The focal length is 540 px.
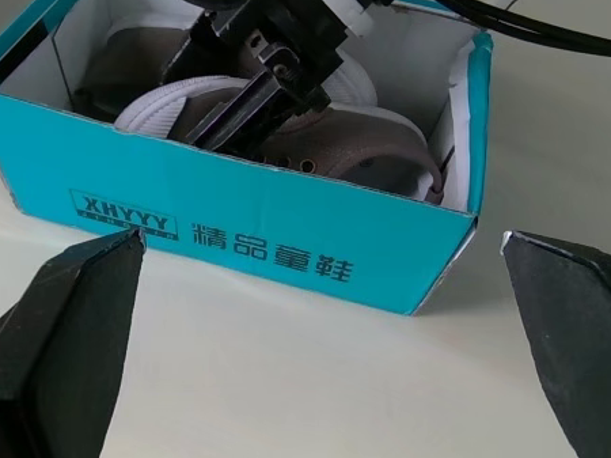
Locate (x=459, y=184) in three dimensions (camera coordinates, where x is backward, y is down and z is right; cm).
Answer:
(-22.4, -1.9, 6.3)

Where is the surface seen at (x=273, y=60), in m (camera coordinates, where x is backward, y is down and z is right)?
(-0.203, -0.064, -0.012)

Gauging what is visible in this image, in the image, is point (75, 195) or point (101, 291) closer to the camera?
point (101, 291)

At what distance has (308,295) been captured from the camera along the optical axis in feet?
0.828

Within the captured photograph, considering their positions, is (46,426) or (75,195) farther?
(75,195)

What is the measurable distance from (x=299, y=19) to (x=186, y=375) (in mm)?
150

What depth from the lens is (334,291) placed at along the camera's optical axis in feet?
0.825

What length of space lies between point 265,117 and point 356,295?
0.091 m

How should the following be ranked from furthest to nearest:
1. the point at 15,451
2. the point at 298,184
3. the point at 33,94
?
the point at 33,94, the point at 298,184, the point at 15,451

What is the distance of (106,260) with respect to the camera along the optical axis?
0.266 feet

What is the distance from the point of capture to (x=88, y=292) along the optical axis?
74 millimetres

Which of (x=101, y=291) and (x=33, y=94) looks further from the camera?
(x=33, y=94)

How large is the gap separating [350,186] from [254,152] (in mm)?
60

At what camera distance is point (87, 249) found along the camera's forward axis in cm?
8.5

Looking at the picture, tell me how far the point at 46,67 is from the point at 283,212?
13.9 cm

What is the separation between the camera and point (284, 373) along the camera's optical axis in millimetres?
228

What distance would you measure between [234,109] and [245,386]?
0.115 meters

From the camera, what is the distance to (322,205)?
20.7 centimetres

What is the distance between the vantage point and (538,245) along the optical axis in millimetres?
90

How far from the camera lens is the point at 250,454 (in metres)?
0.208

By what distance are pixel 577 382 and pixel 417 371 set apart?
158 millimetres

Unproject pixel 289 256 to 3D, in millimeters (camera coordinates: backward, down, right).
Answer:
(-239, 12, -7)

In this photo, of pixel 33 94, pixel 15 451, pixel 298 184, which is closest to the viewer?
pixel 15 451
